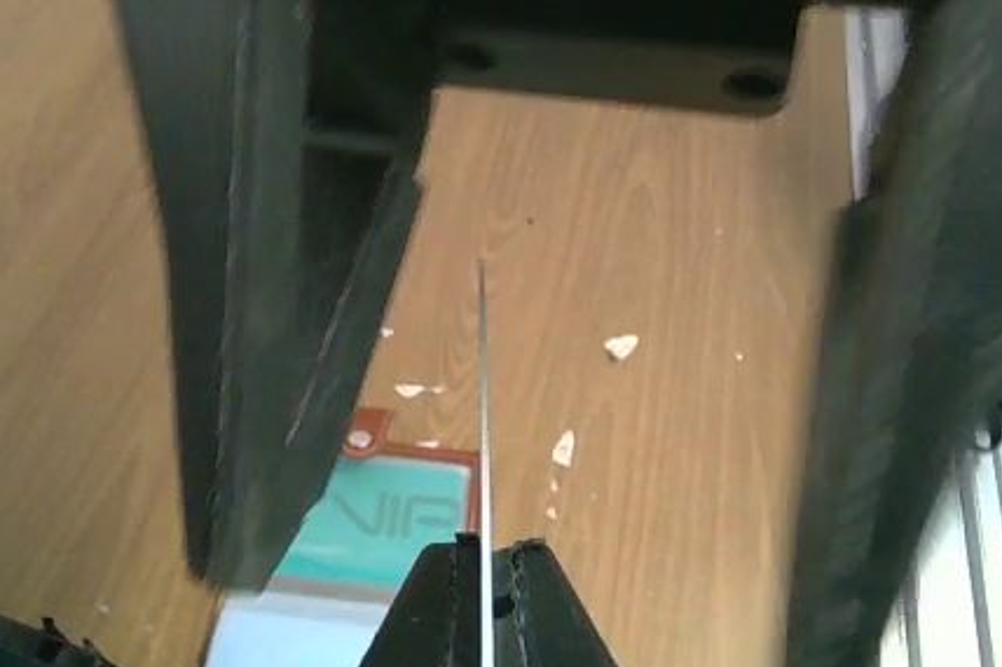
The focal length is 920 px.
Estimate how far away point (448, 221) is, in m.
0.518
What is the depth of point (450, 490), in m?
0.406
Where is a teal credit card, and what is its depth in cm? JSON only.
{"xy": [385, 506], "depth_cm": 39.9}
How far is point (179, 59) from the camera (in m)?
0.085
